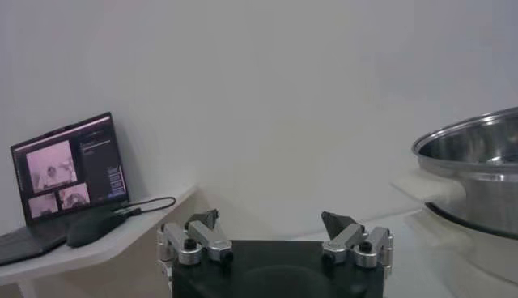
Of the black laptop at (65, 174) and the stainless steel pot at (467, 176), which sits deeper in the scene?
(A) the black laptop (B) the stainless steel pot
A
